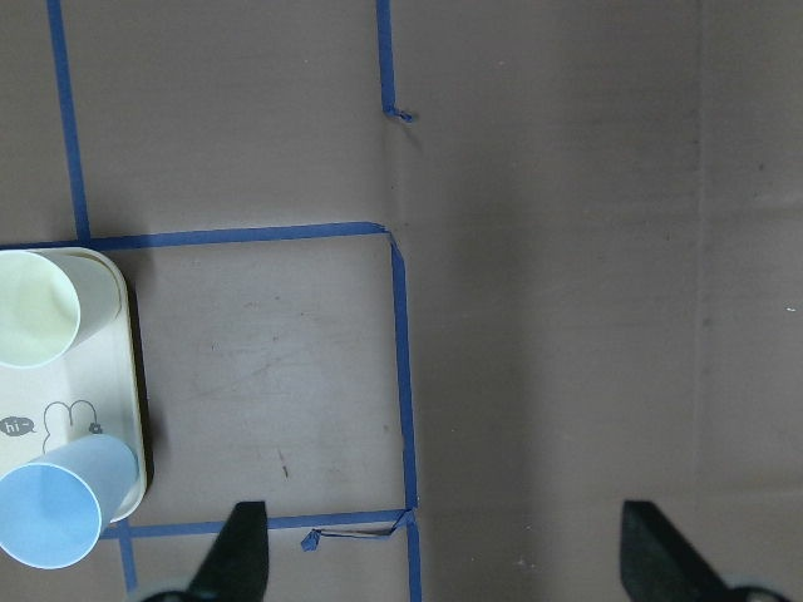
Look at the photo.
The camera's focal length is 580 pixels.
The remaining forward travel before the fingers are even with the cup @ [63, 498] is 279 millimetres.
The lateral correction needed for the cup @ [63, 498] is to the left.
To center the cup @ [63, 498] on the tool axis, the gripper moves 282 millimetres left and 128 millimetres down.
